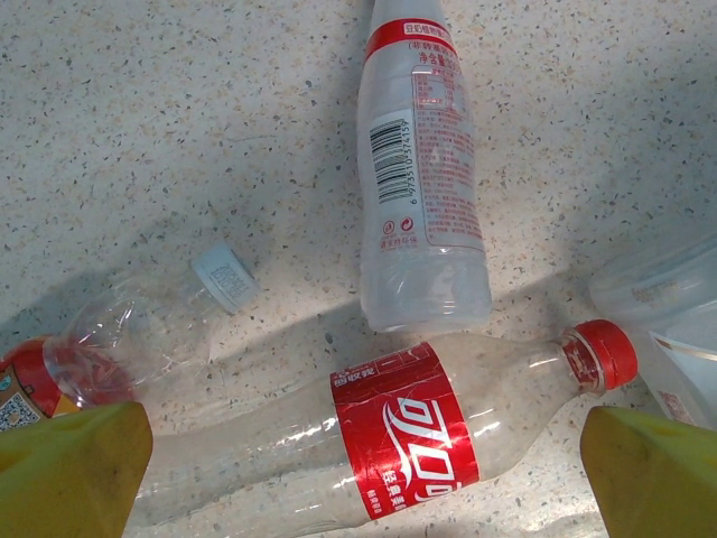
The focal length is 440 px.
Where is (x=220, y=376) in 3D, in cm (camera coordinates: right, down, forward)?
(-7.1, 5.6, 22.4)

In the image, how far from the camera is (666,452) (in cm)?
6.8

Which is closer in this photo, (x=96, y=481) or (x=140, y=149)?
(x=96, y=481)

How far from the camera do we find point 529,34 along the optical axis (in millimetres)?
247

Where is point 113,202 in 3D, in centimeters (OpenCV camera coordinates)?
(-13.3, -3.6, 23.6)

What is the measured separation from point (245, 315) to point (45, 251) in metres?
0.115

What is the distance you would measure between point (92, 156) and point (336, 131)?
5.35 inches

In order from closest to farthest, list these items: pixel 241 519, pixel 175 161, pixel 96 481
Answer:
pixel 96 481 < pixel 241 519 < pixel 175 161

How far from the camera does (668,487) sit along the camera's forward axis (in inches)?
2.67

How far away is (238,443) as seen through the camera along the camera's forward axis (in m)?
0.218

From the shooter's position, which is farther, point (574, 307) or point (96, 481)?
point (574, 307)

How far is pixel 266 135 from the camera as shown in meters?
0.240

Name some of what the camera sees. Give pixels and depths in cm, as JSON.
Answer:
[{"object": "tabletop", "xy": [136, 112], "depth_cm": 24.2}, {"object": "red-labelled bottle", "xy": [403, 430], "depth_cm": 15.9}]

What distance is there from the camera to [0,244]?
0.765ft

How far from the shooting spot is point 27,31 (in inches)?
9.79

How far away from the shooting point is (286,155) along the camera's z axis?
0.239m

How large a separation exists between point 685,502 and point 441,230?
11.9 cm

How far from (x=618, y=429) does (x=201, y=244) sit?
20.6 cm
